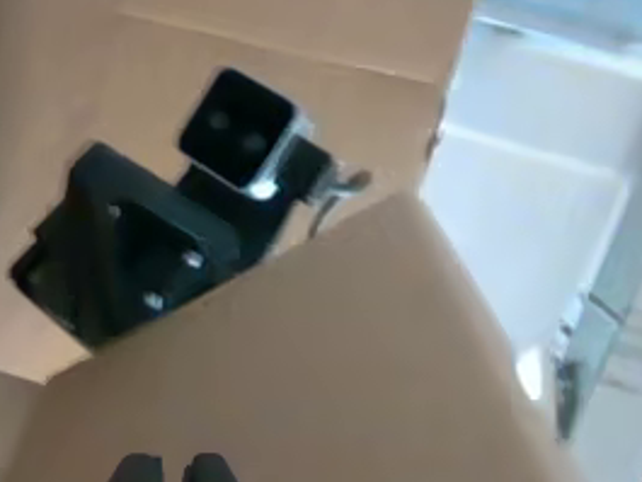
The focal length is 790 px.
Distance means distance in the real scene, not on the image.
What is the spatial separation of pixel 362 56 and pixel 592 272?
10.495 feet

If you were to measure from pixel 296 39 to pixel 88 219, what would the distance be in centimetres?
72.1

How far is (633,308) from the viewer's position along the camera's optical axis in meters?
3.58

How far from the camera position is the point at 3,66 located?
0.45 metres

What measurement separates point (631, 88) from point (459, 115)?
28.63 inches

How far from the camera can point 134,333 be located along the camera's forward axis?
0.799ft

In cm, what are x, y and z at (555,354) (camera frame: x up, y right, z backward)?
(-53.0, 106.4, -397.5)

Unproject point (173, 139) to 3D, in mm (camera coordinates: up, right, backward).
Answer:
(122, -180, -931)

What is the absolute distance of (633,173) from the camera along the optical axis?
150.12 inches

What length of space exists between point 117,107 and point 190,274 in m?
0.69

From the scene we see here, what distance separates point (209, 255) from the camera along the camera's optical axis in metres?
0.27

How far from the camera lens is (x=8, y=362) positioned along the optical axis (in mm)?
776

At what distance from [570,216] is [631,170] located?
32.3cm

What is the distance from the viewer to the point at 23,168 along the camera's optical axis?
0.59 m

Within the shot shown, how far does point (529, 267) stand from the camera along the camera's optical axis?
12.727 ft

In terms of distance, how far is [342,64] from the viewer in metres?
0.93

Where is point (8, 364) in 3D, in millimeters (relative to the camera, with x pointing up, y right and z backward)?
(-130, -326, -781)

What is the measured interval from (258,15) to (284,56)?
57mm
